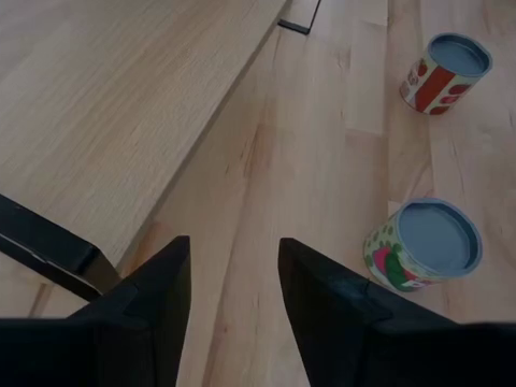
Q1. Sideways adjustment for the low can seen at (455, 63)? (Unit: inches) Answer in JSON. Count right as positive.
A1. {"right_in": 9.5}

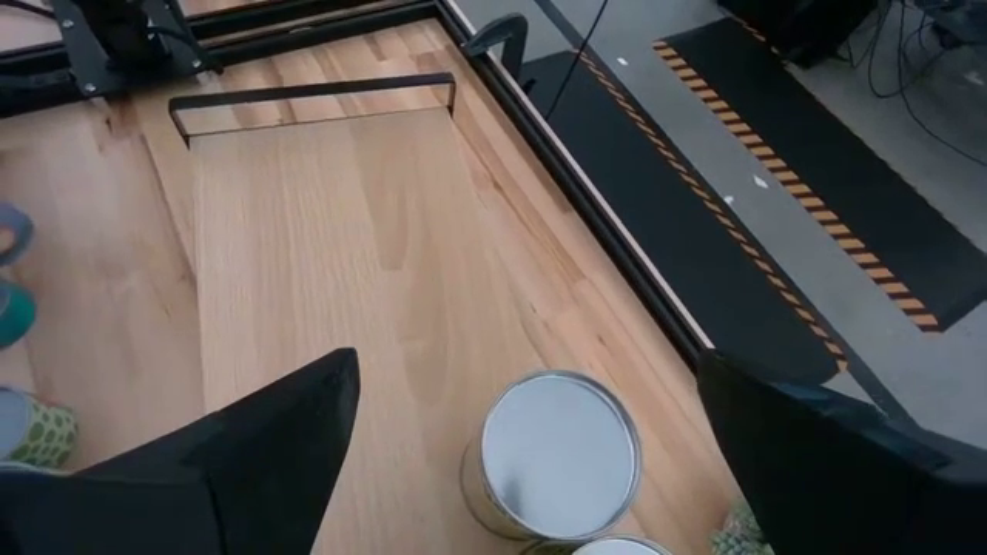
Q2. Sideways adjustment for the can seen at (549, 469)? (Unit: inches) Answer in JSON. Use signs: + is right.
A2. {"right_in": 0.5}

